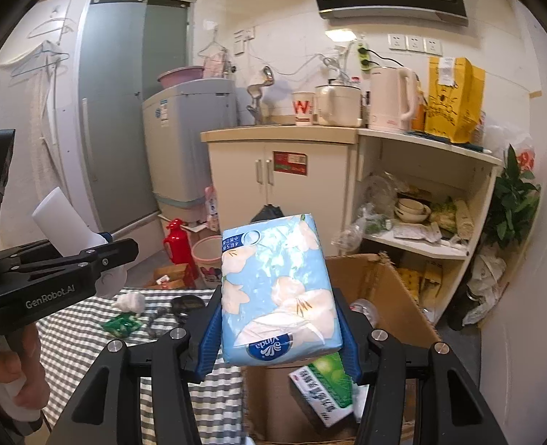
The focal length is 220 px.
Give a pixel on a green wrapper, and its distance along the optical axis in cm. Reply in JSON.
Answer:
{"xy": [121, 324], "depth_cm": 31.7}

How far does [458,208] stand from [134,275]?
6.022 feet

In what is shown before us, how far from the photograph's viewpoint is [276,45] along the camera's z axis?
3.240 feet

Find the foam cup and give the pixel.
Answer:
[67, 225]

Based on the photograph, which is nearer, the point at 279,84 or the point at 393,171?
the point at 393,171

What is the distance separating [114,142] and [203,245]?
2.893 feet

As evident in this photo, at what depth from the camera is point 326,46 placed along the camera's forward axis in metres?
0.85

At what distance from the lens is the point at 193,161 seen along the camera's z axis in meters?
1.08

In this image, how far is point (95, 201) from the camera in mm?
1065

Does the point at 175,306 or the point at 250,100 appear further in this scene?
the point at 250,100

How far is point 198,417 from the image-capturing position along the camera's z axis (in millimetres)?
200

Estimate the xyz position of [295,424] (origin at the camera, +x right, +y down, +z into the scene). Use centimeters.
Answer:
(2.9, 28.3, 21.7)

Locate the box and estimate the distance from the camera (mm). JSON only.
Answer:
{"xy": [398, 291], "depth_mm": 291}

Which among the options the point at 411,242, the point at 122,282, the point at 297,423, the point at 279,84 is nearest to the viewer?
the point at 122,282

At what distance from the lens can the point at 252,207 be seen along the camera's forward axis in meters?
1.00

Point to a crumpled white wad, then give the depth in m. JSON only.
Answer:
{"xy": [130, 300], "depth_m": 0.360}

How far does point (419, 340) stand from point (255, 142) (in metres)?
0.83

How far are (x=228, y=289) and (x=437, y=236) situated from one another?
2.662 feet

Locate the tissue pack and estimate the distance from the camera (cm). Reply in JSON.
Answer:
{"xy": [277, 294], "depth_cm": 9.4}

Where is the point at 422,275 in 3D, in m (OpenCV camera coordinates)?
(0.728, 0.250, 0.894)

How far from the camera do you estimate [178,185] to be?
112.1 centimetres

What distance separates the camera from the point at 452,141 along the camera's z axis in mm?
505
